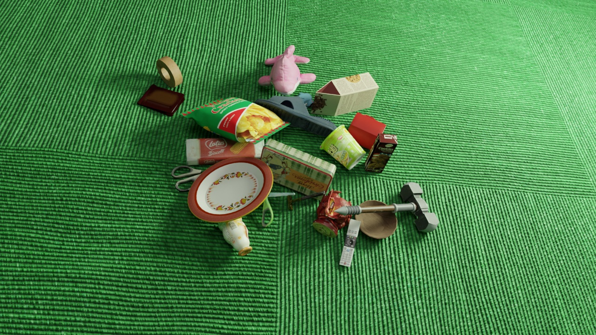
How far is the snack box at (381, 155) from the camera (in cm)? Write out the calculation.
Opposite edges: (390, 134), (370, 171)
True size across the view ≈ 12.2 cm
Size in pixels = √((390 − 370)² + (171 − 134)²) = 42 px
Focal length ≈ 430 px
Distance from the camera = focal length × true size ÷ size in pixels = 430 × 12.2 ÷ 42 = 124.9 cm
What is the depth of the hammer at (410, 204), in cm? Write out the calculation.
Opposite edges: (338, 208), (435, 229)
True size across the view ≈ 26.0 cm
Size in pixels = √((435 − 338)² + (229 − 208)²) = 99 px
Distance from the camera = focal length × true size ÷ size in pixels = 430 × 26.0 ÷ 99 = 112.9 cm
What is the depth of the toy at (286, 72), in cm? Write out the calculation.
Opposite edges: (261, 85), (308, 58)
True size across the view ≈ 17.1 cm
Size in pixels = √((308 − 261)² + (85 − 58)²) = 54 px
Distance from the camera = focal length × true size ÷ size in pixels = 430 × 17.1 ÷ 54 = 136.2 cm
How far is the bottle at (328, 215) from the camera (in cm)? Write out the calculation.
Opposite edges: (340, 191), (320, 233)
True size across the view ≈ 12.1 cm
Size in pixels = √((340 − 320)² + (233 − 191)²) = 47 px
Distance from the camera = focal length × true size ÷ size in pixels = 430 × 12.1 ÷ 47 = 110.7 cm
